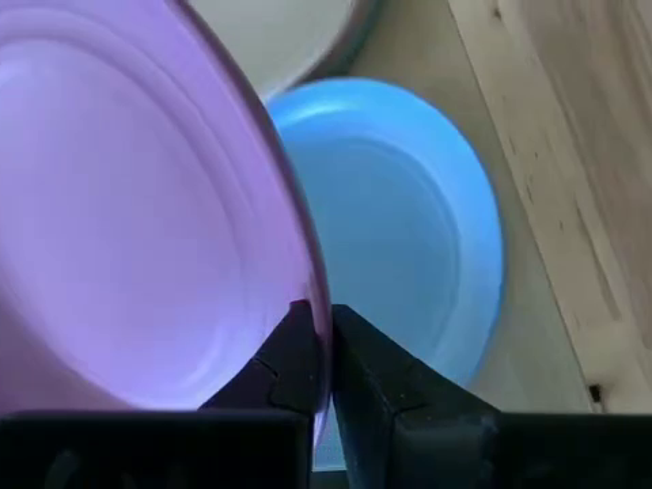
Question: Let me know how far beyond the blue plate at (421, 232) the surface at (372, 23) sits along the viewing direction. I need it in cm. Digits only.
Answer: 5.7

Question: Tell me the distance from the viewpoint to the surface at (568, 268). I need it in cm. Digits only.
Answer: 32.3

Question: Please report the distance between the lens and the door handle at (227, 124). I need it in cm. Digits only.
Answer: Not found.

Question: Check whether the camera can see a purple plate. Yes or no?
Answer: Yes.

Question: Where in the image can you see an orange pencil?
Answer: No orange pencil visible.

